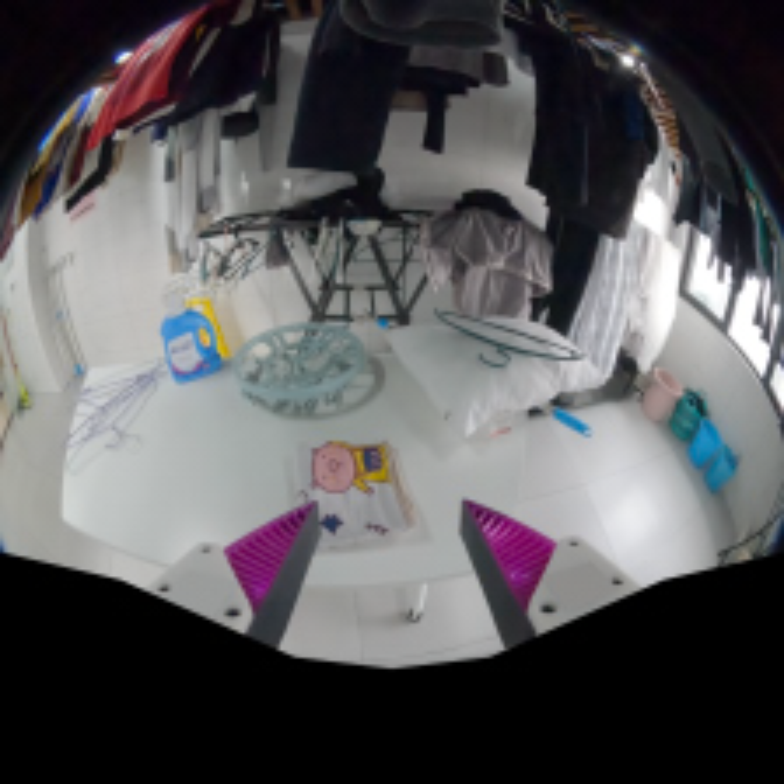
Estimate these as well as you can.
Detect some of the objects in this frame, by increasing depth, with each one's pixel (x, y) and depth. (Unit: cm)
1. folded cartoon shirt: [358, 491], 48.4 cm
2. wire clothes hanger: [505, 351], 61.5 cm
3. blue detergent bottle: [187, 337], 63.0 cm
4. blue plastic brush: [565, 418], 66.8 cm
5. round plastic drying rack: [302, 369], 71.6 cm
6. gray shirt: [495, 264], 109.2 cm
7. black pants: [575, 246], 110.6 cm
8. black metal rack: [397, 239], 117.0 cm

